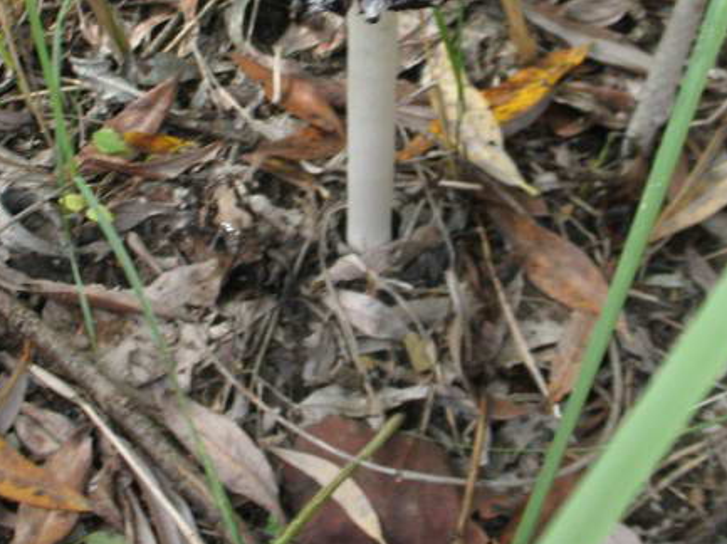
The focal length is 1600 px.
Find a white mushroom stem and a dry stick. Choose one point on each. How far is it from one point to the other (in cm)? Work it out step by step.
White mushroom stem: at (370, 126), depth ≈ 44.3 cm
Dry stick: at (135, 427), depth ≈ 45.7 cm
Difference across the image ≈ 10.9 cm
Depth difference = 45.7 − 44.3 = 1.4 cm
Distance = √(difference across the image² + depth difference²) = √(10.9² + 1.4²) = 11.0 cm
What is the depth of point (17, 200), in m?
0.50
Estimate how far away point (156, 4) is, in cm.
54.8
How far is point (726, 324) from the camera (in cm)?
25.1
